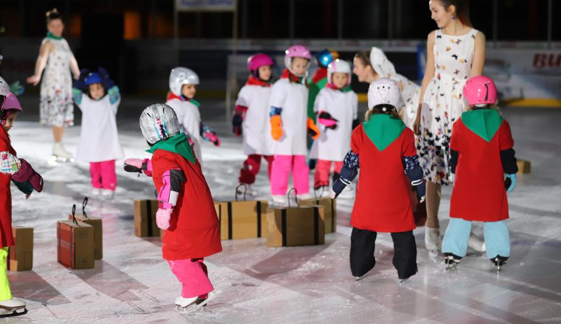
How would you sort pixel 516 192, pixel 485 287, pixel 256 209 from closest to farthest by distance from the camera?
1. pixel 485 287
2. pixel 256 209
3. pixel 516 192

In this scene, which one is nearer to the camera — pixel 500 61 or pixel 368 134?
pixel 368 134

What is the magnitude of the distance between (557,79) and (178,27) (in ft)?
44.6

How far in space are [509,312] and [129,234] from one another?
17.0 ft

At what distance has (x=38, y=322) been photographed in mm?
9505

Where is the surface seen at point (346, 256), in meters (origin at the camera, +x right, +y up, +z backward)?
(0.49, -0.70, -12.76)

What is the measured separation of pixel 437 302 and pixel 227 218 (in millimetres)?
3818

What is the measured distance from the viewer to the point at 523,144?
27125 millimetres

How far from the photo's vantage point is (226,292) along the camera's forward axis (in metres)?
10.8

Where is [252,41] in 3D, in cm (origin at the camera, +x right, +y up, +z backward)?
(-78, 340, -4858)

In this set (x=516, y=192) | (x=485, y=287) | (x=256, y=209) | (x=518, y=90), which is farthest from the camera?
(x=518, y=90)

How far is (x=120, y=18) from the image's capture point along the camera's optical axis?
49476 millimetres

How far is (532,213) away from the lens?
16079mm

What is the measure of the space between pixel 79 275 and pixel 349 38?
38.0m

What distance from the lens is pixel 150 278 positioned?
37.7ft

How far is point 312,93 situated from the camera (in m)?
19.2

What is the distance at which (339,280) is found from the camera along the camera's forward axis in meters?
11.4

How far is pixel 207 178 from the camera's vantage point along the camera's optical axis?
2029 cm

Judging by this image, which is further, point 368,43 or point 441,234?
point 368,43

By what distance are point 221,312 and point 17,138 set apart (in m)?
18.7

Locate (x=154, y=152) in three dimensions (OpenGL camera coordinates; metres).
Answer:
(-0.71, 0.06, -9.72)

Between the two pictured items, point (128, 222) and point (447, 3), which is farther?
point (128, 222)

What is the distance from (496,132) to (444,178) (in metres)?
1.18
